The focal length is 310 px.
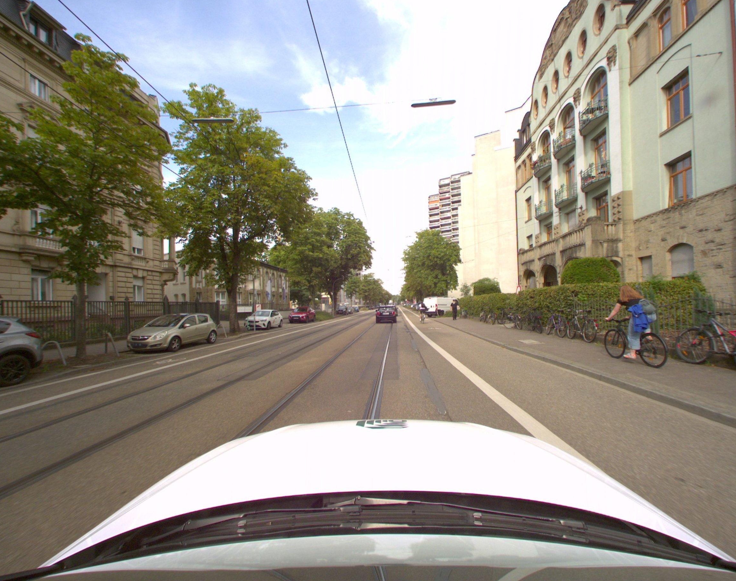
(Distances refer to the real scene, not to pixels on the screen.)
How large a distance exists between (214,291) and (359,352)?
107ft

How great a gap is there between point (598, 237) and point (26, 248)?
29.9 metres

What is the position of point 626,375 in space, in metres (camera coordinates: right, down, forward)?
(4.78, 1.56, 5.52)

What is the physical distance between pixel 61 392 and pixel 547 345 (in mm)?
12390

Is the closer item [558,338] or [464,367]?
[464,367]

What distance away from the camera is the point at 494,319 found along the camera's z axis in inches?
762

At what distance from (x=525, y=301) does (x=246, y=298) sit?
117 feet

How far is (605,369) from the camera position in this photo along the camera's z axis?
6134 millimetres

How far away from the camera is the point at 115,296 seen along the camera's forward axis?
73.3ft

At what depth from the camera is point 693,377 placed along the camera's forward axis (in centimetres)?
523

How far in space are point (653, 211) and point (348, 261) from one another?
34.1 m

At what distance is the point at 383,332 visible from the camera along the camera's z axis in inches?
667

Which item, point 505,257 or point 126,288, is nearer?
point 126,288

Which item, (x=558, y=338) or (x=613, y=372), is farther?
(x=558, y=338)

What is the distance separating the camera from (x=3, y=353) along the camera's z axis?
23.8ft

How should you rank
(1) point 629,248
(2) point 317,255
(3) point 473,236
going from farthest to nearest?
(3) point 473,236 → (2) point 317,255 → (1) point 629,248

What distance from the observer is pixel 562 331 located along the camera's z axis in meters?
11.4

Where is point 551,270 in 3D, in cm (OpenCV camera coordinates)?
(1390, -149, 2307)

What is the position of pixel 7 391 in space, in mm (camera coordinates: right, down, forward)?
(-8074, 2252, 7131)

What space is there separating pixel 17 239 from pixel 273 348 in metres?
16.3

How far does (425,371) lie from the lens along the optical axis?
6.88 meters

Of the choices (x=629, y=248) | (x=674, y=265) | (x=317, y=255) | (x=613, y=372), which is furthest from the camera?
(x=317, y=255)

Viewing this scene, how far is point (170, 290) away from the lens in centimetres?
4168
